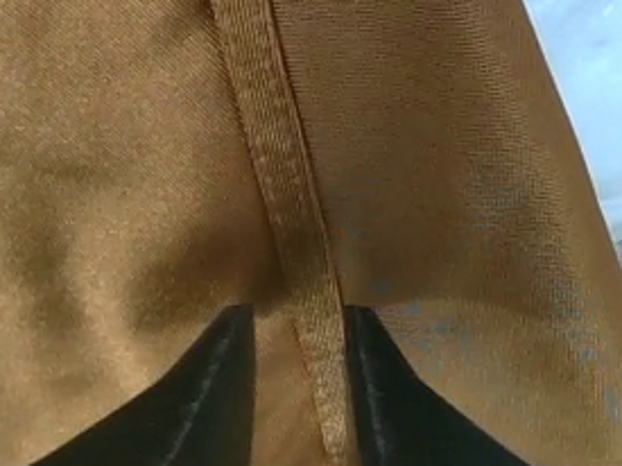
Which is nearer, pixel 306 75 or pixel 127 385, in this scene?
pixel 306 75

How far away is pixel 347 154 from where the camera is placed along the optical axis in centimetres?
13.4

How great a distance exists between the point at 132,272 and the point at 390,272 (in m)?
0.04

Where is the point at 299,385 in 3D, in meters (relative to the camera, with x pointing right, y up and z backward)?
(-0.002, -0.028, -0.167)

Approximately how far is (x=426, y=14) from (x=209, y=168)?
0.136ft

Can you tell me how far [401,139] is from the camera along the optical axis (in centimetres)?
13.2

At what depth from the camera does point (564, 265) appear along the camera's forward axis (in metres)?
0.15

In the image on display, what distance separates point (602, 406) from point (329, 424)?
5.2 cm

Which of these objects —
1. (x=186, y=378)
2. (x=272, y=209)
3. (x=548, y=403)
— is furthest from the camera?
(x=548, y=403)

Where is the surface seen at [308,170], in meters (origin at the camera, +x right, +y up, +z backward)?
(0.000, 0.010, -0.135)

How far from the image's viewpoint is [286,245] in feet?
0.47

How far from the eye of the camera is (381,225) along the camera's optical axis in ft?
0.47

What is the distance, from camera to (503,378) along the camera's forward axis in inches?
6.41

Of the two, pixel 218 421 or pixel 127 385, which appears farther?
pixel 127 385

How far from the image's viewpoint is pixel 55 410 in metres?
0.17

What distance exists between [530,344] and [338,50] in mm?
67

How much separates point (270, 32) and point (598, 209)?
0.06 meters

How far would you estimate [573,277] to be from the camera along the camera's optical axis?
0.485 ft

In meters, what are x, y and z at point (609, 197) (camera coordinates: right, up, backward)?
(0.049, 0.006, -0.145)

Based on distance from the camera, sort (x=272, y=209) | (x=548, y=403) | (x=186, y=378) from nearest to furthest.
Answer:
(x=186, y=378) < (x=272, y=209) < (x=548, y=403)

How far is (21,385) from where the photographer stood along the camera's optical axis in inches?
6.67
